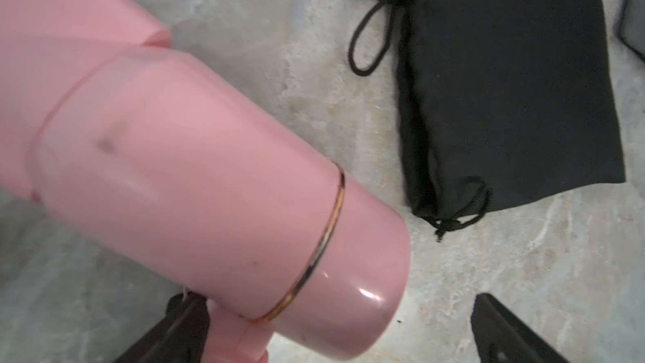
Question: To center the gripper on the black pouch @ 509,126, go left or right?
Answer: right

Question: Camera distance of the black pouch @ 509,126, in centimetres? Say it as you would aloud.
Answer: twenty centimetres

Question: Self-check: in my camera frame, up or down to aim at the black pouch @ 509,126?
Answer: up

